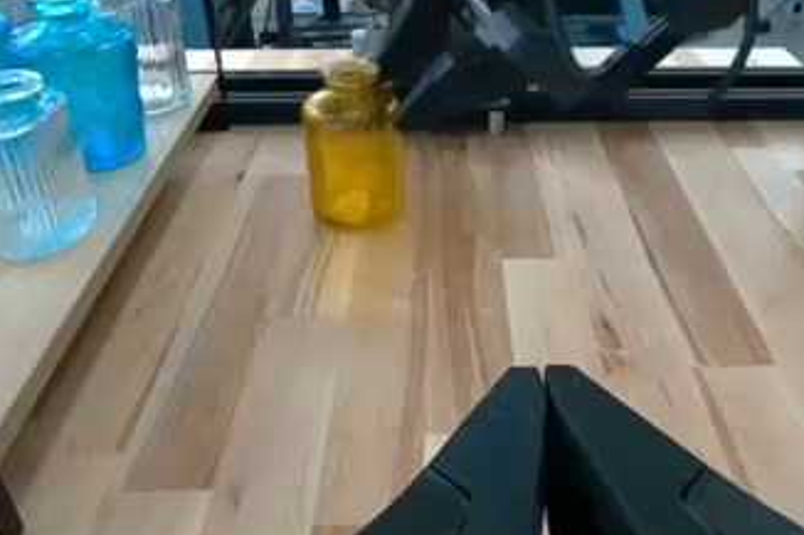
Would you mind estimating how wide the small amber vase at pixel column 348, row 112 is?
Answer:
6.0 cm
Longest side of the small amber vase at pixel column 348, row 112 — how long?
Answer:
10.1 cm
How far back from the lens is the small amber vase at pixel column 348, row 112?
Answer:
48.8 cm
